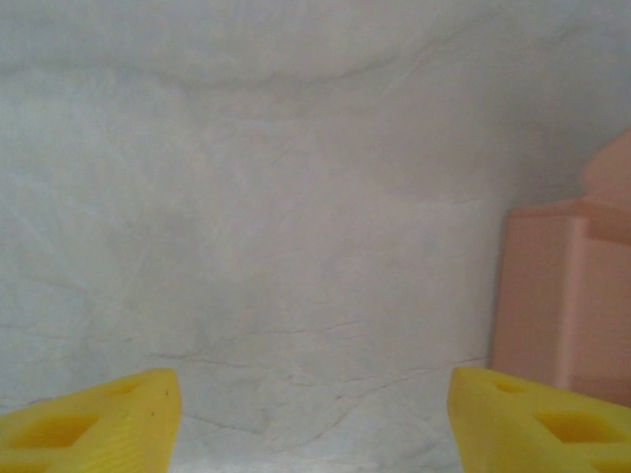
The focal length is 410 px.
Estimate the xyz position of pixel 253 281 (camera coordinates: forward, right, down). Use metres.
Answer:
(0.166, -0.026, 0.019)

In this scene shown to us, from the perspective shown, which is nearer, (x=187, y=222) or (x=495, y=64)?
(x=187, y=222)

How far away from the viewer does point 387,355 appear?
188mm

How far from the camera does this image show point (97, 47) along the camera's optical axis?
0.145 m

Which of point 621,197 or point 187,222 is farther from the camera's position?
point 621,197

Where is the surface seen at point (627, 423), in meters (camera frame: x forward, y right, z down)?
(0.065, 0.050, 0.030)

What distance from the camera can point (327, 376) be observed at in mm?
177

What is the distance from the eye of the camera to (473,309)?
20.6 cm

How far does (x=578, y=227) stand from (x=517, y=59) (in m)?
0.101

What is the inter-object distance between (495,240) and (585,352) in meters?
0.093

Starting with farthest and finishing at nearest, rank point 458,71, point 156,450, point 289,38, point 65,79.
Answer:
point 458,71 → point 289,38 → point 65,79 → point 156,450

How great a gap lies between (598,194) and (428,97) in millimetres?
87

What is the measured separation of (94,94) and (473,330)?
0.652 ft

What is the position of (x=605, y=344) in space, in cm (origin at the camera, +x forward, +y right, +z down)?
(24.0, 17.2, 6.4)

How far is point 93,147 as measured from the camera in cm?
14.5

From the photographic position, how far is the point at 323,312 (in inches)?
6.95

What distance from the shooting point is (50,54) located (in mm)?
140

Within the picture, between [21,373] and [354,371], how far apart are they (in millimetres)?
128

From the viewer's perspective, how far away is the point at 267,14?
168 mm

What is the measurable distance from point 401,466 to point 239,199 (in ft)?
0.477

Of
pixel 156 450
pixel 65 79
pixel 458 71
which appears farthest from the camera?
pixel 458 71

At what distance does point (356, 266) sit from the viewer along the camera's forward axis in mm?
182

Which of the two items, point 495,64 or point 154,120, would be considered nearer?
point 154,120
